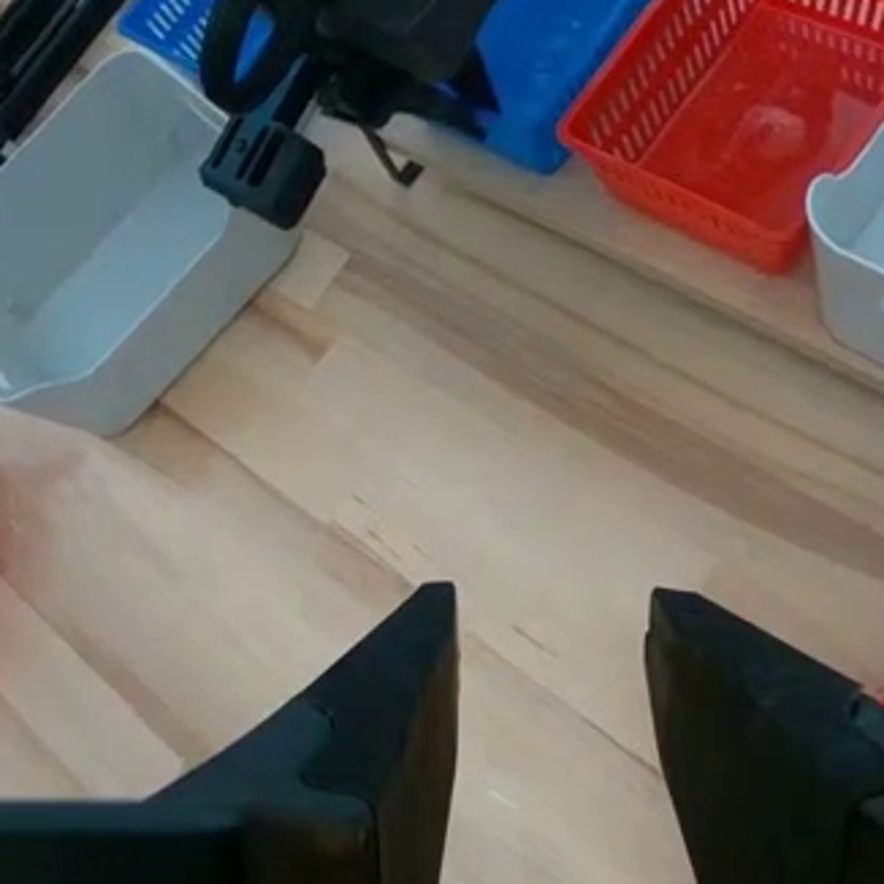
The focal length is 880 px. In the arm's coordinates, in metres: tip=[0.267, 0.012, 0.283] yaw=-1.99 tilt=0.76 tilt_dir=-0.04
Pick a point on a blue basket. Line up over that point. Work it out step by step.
Blue basket: at (559, 20)
Where the gripper would land: (732, 724)
Offset right in the image ~ -0.056 m
Offset up in the image ~ 0.365 m
Image right, in the arm's axes = (cos(yaw), sin(yaw)) = (cos(-1.99), sin(-1.99)) = (-0.407, -0.913)
Image up, in the arm's axes = (-sin(yaw), cos(yaw)) = (0.913, -0.407)
Move = offset right * image right + offset up * image up = -0.056 * (-0.407, -0.913) + 0.365 * (0.913, -0.407) = (0.356, -0.097) m
Target = tip + move = (0.267, 0.012) + (0.356, -0.097) = (0.623, -0.085) m
Distance to move = sqrt(0.356**2 + (-0.097)**2) = 0.369 m
Lined up before moving (within 0.02 m)? 0.369 >= 0.02, so no
